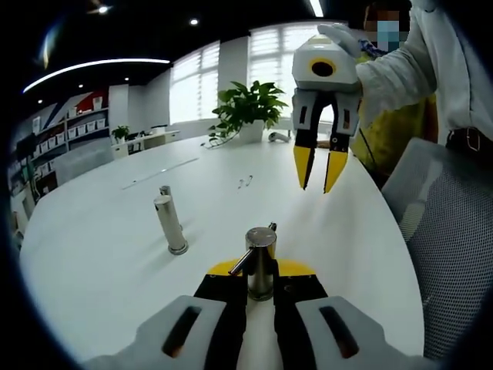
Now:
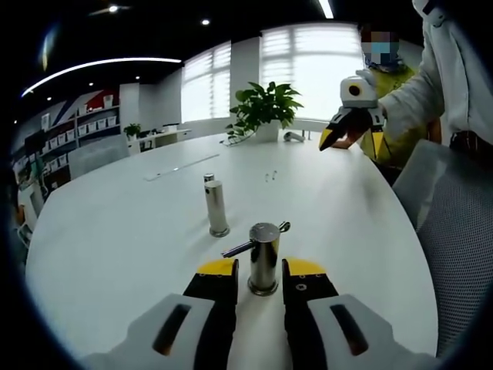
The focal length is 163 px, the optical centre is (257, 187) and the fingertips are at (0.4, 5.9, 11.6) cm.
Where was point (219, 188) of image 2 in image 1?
[169, 203]
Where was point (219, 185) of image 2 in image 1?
[169, 201]
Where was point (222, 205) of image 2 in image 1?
[175, 220]
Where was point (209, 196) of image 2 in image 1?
[159, 211]
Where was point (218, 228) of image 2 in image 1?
[174, 245]
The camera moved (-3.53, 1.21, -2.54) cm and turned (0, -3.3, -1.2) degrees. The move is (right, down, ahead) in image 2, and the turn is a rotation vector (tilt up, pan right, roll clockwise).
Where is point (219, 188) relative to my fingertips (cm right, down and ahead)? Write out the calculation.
In image 1: (169, 203)
Lens distortion: too large to triangulate
Depth by eye ≈ 16.8 cm
Right of the camera ≈ -4.1 cm
Down from the camera ≈ 0.1 cm
Offset = (right, down, depth) − fingertips = (-4.1, 0.1, 16.8) − (0.4, 5.9, 11.6) = (-4.5, -5.8, 5.2) cm
If I closed now, would that point be between the fingertips? no
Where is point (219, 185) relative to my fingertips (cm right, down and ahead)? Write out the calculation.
In image 1: (169, 201)
Lens distortion: too large to triangulate
Depth by eye ≈ 16.8 cm
Right of the camera = (x − centre x) × depth ÷ focal length = (219 − 257) × 16.8 ÷ 163 = -3.9 cm
Down from the camera = (y − centre y) × depth ÷ focal length = (185 − 187) × 16.8 ÷ 163 = -0.2 cm
Offset = (right, down, depth) − fingertips = (-3.9, -0.2, 16.8) − (0.4, 5.9, 11.6) = (-4.3, -6.1, 5.2) cm
If I closed now, would that point be between the fingertips? no
